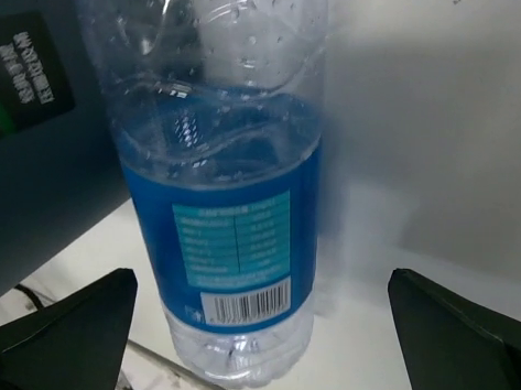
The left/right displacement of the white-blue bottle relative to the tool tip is 5 mm to the left.
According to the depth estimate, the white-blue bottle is 113 mm from the camera.
